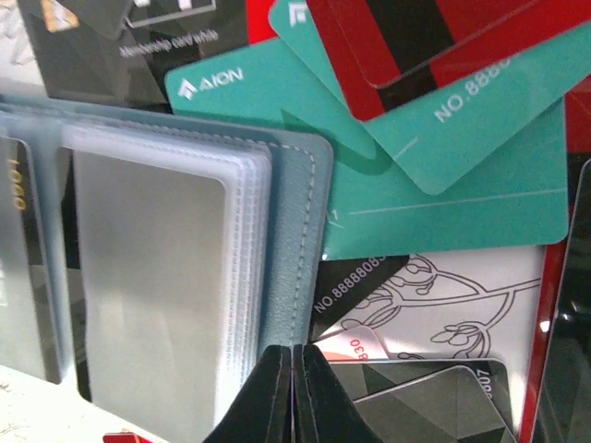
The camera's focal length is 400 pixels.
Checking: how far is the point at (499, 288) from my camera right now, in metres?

Around 0.092 metres.

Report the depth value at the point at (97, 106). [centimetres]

About 11.1 centimetres.

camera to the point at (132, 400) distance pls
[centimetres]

Somewhere near 12.0 centimetres.

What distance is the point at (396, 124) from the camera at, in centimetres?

That's 8.2 centimetres.

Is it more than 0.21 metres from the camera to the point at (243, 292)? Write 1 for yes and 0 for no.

0

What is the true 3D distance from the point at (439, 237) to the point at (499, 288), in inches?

Around 0.7 inches, point to point.

